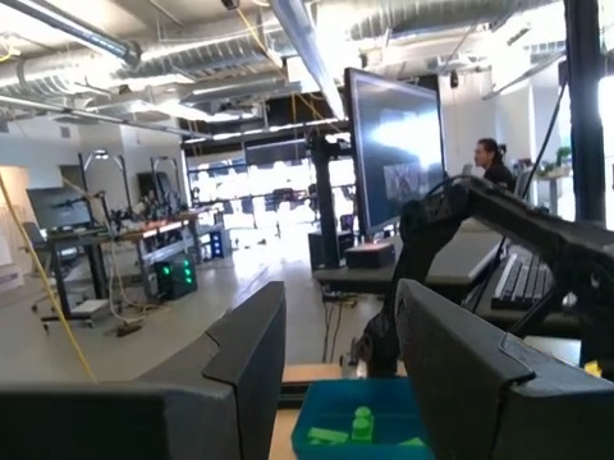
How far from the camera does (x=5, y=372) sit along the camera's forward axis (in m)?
3.132

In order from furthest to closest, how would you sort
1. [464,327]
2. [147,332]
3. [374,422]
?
[147,332] → [374,422] → [464,327]

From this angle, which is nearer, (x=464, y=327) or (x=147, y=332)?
(x=464, y=327)

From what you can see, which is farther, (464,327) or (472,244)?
(472,244)

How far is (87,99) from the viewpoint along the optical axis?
5.308m

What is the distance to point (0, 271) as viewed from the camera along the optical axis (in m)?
5.474

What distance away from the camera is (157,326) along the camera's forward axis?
12.545ft

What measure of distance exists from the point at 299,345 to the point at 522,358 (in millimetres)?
3111

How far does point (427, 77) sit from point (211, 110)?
3.010 metres

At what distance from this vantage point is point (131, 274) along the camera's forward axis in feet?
16.211

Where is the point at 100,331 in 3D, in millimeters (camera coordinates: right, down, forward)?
(-1951, 961, 3845)

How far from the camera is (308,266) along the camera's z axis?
5.256 meters

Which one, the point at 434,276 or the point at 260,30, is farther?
the point at 260,30

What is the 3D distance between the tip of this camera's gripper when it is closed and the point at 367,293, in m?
1.041

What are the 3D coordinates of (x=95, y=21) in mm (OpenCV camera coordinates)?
(-2047, -2021, 3951)

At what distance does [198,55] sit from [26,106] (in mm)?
2296

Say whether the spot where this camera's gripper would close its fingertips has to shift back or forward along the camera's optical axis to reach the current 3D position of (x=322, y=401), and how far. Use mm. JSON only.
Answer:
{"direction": "forward", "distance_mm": 618}

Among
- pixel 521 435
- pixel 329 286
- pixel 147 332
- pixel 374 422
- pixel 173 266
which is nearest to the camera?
pixel 521 435

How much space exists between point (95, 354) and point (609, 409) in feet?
12.701

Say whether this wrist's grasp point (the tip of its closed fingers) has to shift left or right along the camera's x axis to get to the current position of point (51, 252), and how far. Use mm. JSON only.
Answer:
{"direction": "left", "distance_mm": 2434}

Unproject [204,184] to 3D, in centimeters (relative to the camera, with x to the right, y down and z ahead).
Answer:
(-143.6, -63.0, 575.5)

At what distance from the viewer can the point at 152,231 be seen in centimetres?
483.0

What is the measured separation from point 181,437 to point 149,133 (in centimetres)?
633.3

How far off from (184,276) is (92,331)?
1.206m

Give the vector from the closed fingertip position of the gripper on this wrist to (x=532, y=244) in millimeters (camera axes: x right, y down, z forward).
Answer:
(233, -4, 334)

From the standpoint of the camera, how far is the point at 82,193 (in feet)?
13.924

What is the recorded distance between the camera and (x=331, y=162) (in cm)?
126.0
